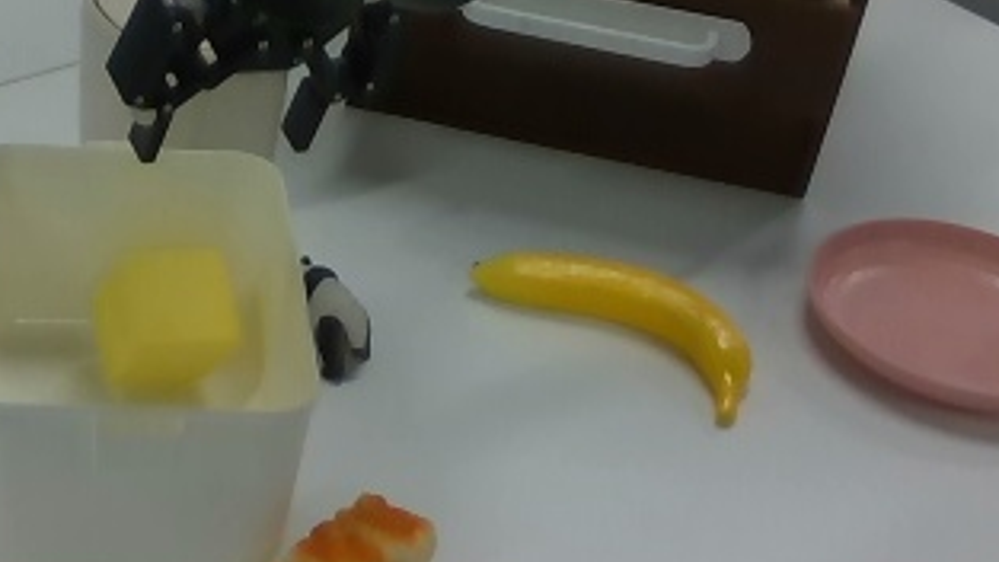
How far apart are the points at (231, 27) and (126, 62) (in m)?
0.057
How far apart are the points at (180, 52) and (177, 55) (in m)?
0.002
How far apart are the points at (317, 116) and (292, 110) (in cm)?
2.2
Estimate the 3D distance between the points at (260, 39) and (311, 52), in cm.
3.4
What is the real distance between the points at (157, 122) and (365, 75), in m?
0.114
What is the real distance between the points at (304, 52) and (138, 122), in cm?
9.0
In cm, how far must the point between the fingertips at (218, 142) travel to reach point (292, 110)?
4.5
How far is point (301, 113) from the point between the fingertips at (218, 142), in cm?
4.7
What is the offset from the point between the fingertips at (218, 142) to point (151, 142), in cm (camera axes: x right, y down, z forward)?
-3.4, 0.1, -4.0
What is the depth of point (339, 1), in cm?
91.0
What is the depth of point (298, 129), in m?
1.027
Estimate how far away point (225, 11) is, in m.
0.925
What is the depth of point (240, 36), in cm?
94.2
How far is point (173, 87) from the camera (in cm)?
95.1
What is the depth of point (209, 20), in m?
0.929
